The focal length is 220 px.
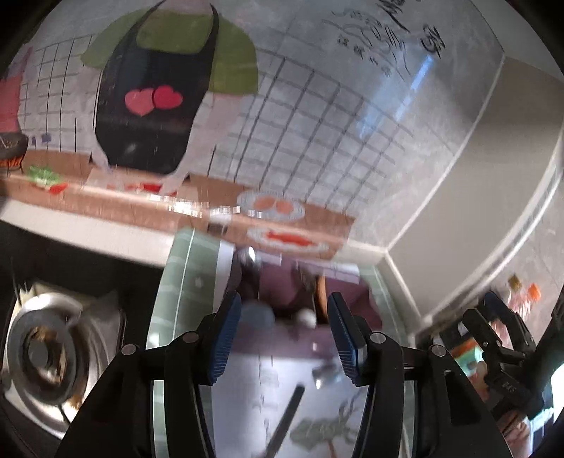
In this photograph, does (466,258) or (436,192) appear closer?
(466,258)

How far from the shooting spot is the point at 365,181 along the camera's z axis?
348mm

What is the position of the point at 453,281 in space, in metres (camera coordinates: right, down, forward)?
(0.325, 0.082, 0.311)

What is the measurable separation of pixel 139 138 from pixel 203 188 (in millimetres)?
128

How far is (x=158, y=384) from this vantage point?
16.4 centimetres

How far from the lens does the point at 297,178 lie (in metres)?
0.325

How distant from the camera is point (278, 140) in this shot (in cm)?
27.8

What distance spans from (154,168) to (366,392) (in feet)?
1.541

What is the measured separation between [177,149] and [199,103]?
7.2cm

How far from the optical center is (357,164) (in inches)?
12.68

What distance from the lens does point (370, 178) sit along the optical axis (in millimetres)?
344

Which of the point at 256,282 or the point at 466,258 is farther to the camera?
the point at 466,258

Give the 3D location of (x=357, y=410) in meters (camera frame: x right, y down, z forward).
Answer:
(0.111, 0.255, 0.231)

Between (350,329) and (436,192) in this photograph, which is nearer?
(350,329)

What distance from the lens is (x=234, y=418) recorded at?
18.0 centimetres

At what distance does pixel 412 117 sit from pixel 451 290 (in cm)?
32.1

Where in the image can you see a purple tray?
(278, 292)

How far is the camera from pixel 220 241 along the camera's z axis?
362 mm
